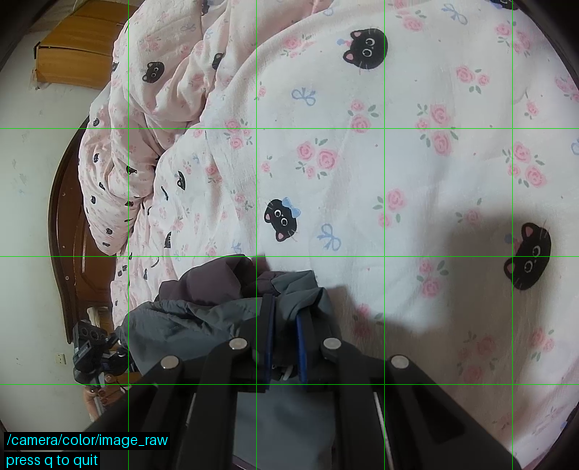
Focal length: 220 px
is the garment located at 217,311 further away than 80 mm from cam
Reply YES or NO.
YES.
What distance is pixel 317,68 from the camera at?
114 mm.
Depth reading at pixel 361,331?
118 mm.
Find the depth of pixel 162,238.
406 mm.
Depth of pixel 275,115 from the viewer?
146 mm.
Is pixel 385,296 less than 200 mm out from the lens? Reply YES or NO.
YES.
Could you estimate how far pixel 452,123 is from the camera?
79 mm.
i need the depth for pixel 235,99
159 mm.
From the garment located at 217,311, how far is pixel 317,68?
180 mm.
